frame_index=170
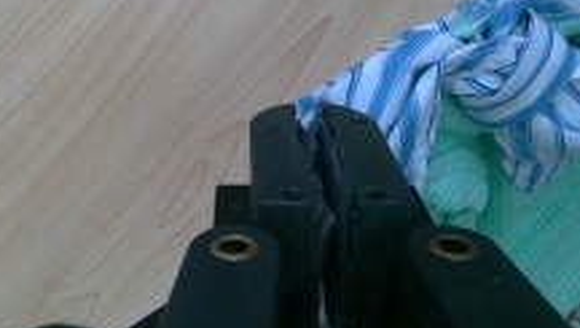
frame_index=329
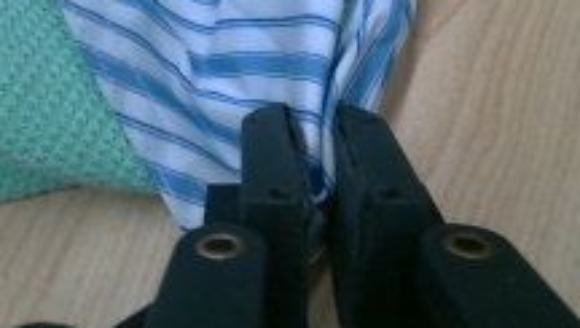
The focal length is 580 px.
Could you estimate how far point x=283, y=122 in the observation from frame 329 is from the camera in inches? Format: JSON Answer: {"result_in": 3.7}
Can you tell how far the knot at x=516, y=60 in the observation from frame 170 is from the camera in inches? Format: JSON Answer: {"result_in": 4.1}
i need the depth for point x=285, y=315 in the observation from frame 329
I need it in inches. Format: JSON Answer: {"result_in": 3.1}
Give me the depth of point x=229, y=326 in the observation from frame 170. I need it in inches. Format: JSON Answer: {"result_in": 2.4}
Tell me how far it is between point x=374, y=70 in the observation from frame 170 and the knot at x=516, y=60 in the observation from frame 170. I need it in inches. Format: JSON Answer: {"result_in": 1.0}
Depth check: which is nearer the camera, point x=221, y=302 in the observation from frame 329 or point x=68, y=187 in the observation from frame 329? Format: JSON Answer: {"result": "point x=221, y=302 in the observation from frame 329"}
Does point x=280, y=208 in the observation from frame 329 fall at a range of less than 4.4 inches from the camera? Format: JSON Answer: {"result": true}
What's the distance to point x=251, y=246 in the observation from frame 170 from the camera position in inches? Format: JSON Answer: {"result_in": 2.9}
